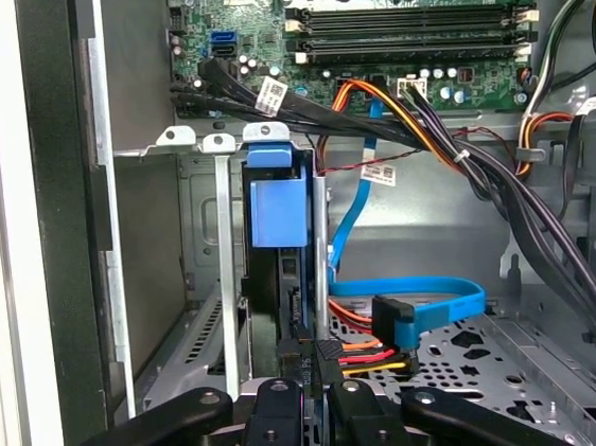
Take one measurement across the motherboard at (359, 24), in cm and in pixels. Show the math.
Physical size ~ 23.9 cm
Opposite edges: (170, 24), (531, 24)
Size in the image = 531 - 170 = 361 px
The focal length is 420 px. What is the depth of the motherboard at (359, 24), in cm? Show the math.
Distance = focal length * physical size / size in the image = 420 * 23.9 / 361 = 27.8 cm
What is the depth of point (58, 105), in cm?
14.4
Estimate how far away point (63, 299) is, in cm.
15.3
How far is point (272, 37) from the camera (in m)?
0.29
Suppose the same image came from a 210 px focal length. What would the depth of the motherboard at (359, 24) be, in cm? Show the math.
Distance = focal length * physical size / size in the image = 210 * 23.9 / 361 = 13.9 cm
